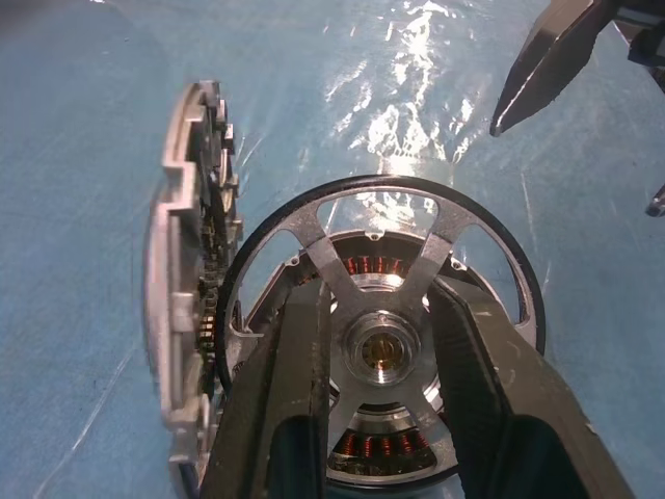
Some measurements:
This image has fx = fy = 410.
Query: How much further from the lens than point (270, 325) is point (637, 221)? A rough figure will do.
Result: 147 mm
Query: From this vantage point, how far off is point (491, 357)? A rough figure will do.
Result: 65 mm
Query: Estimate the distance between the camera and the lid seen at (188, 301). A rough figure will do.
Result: 77 mm
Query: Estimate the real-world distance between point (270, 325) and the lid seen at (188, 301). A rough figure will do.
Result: 16 mm
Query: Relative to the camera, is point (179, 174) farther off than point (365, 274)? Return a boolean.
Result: false
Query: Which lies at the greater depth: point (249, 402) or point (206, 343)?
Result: point (206, 343)
